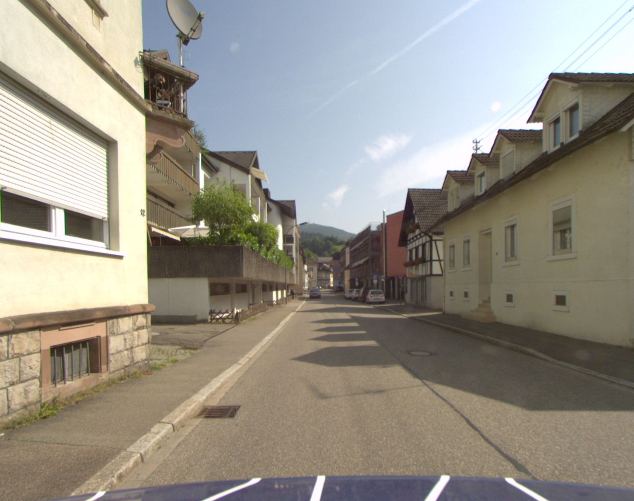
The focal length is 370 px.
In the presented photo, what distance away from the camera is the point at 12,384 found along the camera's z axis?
368cm

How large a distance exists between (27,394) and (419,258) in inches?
1004

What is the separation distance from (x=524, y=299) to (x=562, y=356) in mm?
4553

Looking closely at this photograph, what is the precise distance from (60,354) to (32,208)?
5.73ft

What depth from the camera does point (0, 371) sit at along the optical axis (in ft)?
11.7

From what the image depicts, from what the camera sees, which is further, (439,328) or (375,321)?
(375,321)

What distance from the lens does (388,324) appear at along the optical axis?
55.6 feet

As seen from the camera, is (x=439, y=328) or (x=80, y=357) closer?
(x=80, y=357)

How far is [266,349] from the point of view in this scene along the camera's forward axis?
10.2 m

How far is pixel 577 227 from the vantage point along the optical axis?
10.2 meters

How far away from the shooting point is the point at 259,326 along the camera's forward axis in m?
15.3

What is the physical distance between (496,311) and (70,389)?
14657 millimetres

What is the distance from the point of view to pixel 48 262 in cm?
440

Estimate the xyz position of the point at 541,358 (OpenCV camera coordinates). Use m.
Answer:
(5.36, 2.58, 8.43)

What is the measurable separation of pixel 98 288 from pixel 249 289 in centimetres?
2009

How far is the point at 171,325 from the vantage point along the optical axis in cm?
1507

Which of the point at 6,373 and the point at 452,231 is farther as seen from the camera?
the point at 452,231

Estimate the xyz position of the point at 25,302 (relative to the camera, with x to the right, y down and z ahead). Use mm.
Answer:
(-3183, 588, 4011)

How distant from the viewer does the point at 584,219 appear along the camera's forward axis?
10.0 metres

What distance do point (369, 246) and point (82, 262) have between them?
161 feet

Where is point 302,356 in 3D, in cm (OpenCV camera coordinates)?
(-36, 267, 897)

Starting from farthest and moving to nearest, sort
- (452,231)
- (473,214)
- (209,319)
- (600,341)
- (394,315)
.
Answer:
(394,315) → (452,231) → (473,214) → (209,319) → (600,341)

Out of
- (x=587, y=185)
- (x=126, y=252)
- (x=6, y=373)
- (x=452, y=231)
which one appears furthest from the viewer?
(x=452, y=231)
